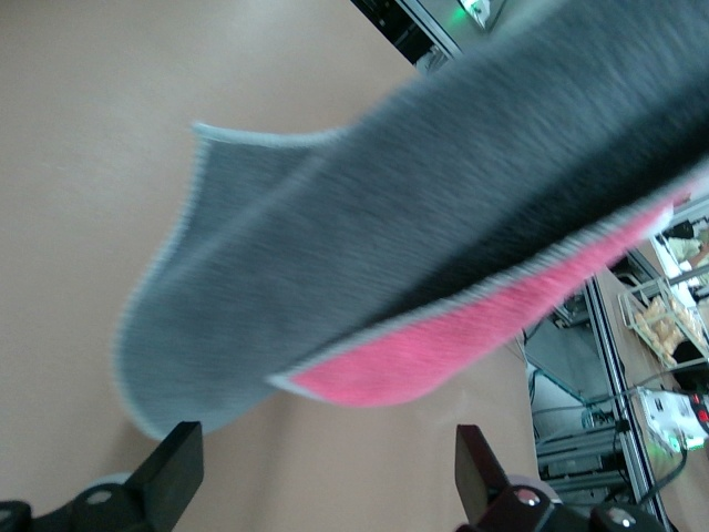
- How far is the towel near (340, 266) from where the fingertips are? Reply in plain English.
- The distance separating the towel near (340, 266) from the fingertips is 7.3 cm.
